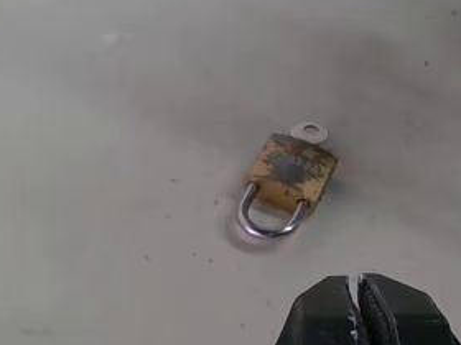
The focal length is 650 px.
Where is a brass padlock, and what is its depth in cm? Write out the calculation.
Location: (290, 171)
Edges: (251, 173), (315, 206)
Apparent size = √((315 − 251)² + (206 − 173)²) = 72 px
Actual size ≈ 2.1 cm
Distance = focal length × actual size ÷ apparent size = 650 × 2.1 ÷ 72 = 19.0 cm
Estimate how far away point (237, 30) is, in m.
0.251
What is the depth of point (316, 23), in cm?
26.4
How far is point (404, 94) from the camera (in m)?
0.242
